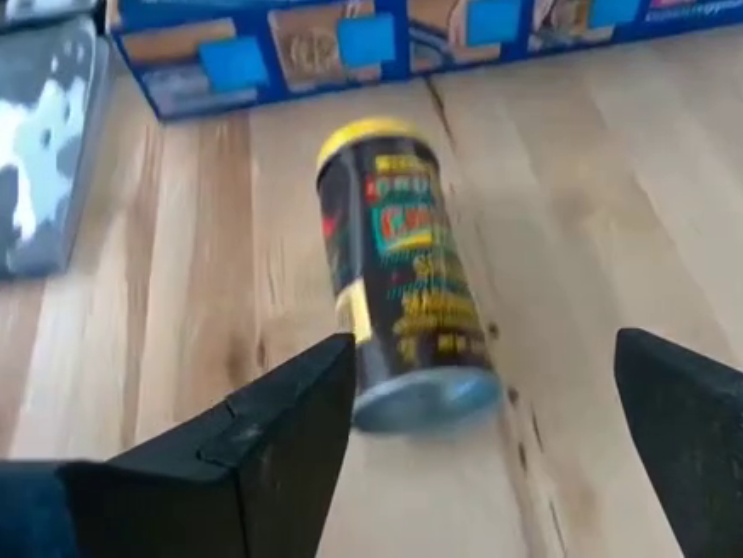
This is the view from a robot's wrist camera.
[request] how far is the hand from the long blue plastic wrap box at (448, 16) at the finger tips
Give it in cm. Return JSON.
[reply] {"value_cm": 21.7}
